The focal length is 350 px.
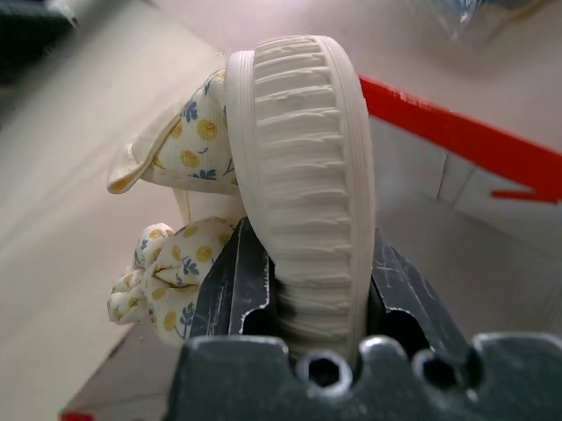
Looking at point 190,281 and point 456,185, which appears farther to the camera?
point 456,185

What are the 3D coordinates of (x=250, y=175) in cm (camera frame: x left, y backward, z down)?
(0.5, -6.7, -0.6)

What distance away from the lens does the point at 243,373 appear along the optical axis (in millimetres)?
47

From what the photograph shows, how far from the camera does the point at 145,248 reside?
0.120 meters

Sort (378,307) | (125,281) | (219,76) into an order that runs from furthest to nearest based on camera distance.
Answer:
(125,281)
(219,76)
(378,307)

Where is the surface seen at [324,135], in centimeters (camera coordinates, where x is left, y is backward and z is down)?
(-0.9, -6.4, -1.3)

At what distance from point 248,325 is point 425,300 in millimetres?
31

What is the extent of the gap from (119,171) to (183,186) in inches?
0.73

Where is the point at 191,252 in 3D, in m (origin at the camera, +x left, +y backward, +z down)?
(0.025, -0.102, 0.013)

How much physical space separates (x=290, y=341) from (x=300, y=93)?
47mm

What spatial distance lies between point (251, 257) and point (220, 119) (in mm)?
34

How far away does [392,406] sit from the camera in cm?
4.6

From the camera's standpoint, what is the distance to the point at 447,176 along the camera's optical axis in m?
0.180

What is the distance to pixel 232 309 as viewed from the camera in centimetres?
5.8

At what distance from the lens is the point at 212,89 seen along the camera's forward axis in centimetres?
8.2

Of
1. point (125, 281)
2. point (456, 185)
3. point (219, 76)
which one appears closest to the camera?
point (219, 76)

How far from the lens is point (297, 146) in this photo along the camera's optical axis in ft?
0.211

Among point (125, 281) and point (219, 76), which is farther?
point (125, 281)

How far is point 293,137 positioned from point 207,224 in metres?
0.051

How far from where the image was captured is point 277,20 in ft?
1.013

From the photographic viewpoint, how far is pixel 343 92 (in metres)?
0.066

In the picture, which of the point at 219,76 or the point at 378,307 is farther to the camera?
the point at 219,76
